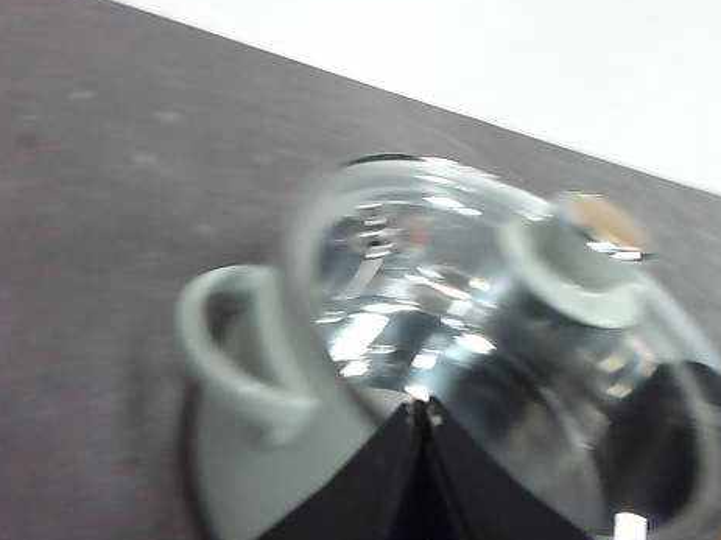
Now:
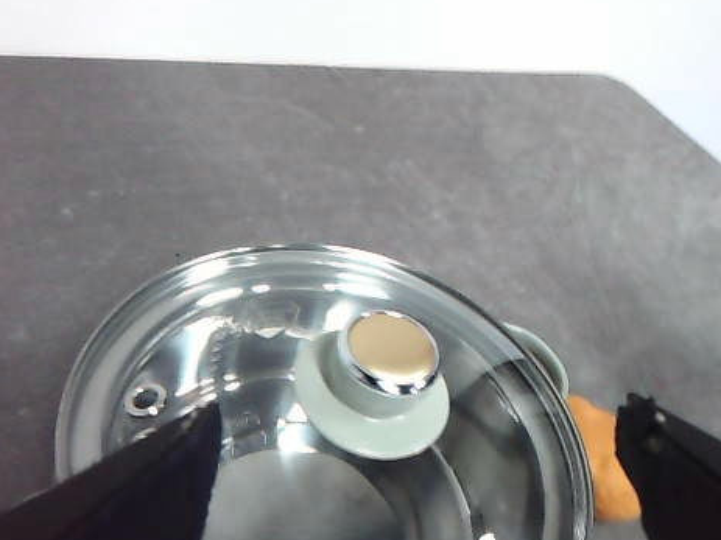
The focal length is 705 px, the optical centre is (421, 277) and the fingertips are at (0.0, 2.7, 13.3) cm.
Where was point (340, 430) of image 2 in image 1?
[547, 285]
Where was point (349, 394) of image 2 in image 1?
[565, 254]
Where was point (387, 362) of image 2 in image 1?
[605, 233]
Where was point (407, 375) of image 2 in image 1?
[621, 247]
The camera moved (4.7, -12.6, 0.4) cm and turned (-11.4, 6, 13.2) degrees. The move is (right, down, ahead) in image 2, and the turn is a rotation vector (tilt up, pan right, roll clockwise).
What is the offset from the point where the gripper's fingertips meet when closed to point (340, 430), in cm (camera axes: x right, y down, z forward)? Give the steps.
In image 1: (547, 285)
Lens distortion: small
Without the rotation = (547, 285) rotated by (11.4, -6, -13.2) degrees = (456, 124)
Parallax in y = 124 - 430 = -306 px
Pixels from centre = 124 - 277 = -153 px
Depth = (focal length · move down - pixels from centre · move ahead) / parallax = (705 · (-12.6) - (-153) · 0.4) / (-306) = (-8883 - (-61.2)) / (-306) = -8821.8 / (-306) = 28.8 cm
Right of the camera = (x - centre x) · depth / focal length = (340 - 421) · 28.8 / 705 = -3.3 cm
Down from the camera = (y - centre y) · depth / focal length = (430 - 277) · 28.8 / 705 = 6.3 cm
Offset = (right, down, depth) - fingertips = (-3.3, 6.3, 28.8) - (0.0, 2.7, 13.3) = (-3.3, 3.6, 15.5) cm
Between the fingers? no
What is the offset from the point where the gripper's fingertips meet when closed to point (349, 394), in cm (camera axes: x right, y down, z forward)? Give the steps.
In image 1: (565, 254)
Lens distortion: small
Without the rotation = (565, 254) rotated by (11.4, -6, -13.2) degrees = (468, 89)
Parallax in y = 89 - 394 = -305 px
Pixels from centre = 89 - 277 = -188 px
Depth = (focal length · move down - pixels from centre · move ahead) / parallax = (705 · (-12.6) - (-188) · 0.4) / (-305) = (-8883 - (-75.2)) / (-305) = -8807.8 / (-305) = 28.9 cm
Right of the camera = (x - centre x) · depth / focal length = (349 - 421) · 28.9 / 705 = -3.0 cm
Down from the camera = (y - centre y) · depth / focal length = (394 - 277) · 28.9 / 705 = 4.8 cm
Offset = (right, down, depth) - fingertips = (-3.0, 4.8, 28.9) - (0.0, 2.7, 13.3) = (-3.0, 2.1, 15.6) cm
Between the fingers? no
